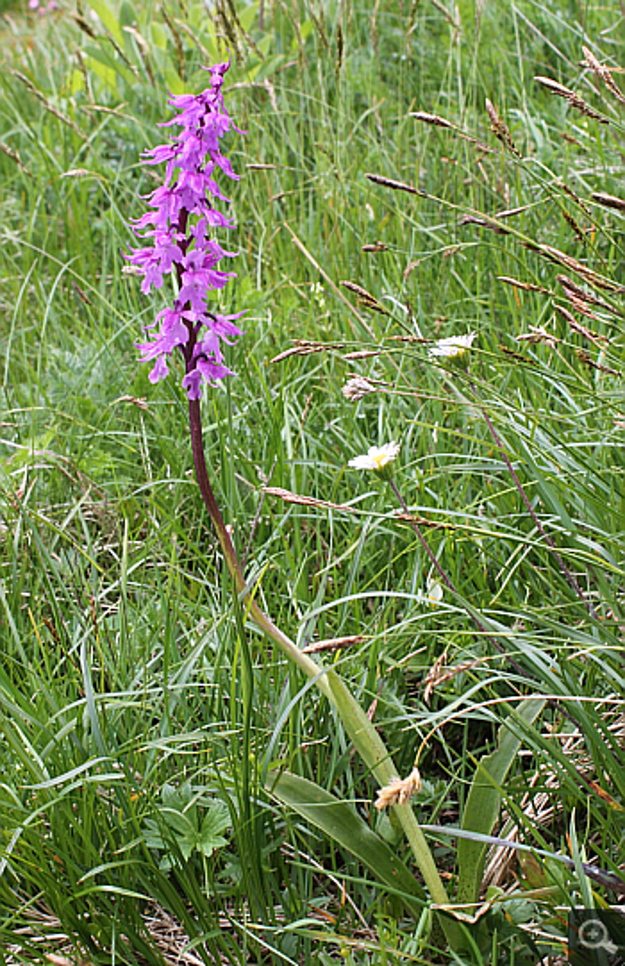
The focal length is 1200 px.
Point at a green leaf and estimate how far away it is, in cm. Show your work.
Position in the image: (488, 804)
Edge pixels: (458, 900), (527, 699)
Size in the image = √((527 − 458)² + (900 − 699)²) = 213 px
Actual size ≈ 7.3 cm
Distance = focal length × actual size ÷ size in the image = 1200 × 7.3 ÷ 213 = 41.1 cm
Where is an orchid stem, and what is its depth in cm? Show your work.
Position in the image: (318, 674)
Edge pixels: (190, 400), (452, 936)
Size in the image = √((452 − 190)² + (936 − 400)²) = 597 px
Actual size ≈ 20.2 cm
Distance = focal length × actual size ÷ size in the image = 1200 × 20.2 ÷ 597 = 40.6 cm
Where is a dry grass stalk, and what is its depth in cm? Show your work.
Position in the image: (304, 499)
Edge pixels: (263, 490), (354, 511)
Size in the image = √((354 − 263)² + (511 − 490)²) = 93 px
Actual size ≈ 3.2 cm
Distance = focal length × actual size ÷ size in the image = 1200 × 3.2 ÷ 93 = 41.3 cm
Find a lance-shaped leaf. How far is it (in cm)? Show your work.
Position in the image: (349, 834)
Edge pixels: (281, 774), (424, 899)
Size in the image = √((424 − 281)² + (899 − 774)²) = 190 px
Actual size ≈ 6.5 cm
Distance = focal length × actual size ÷ size in the image = 1200 × 6.5 ÷ 190 = 41.1 cm
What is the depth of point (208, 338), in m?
0.407
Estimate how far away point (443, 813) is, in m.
0.474
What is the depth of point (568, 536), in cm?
47.2
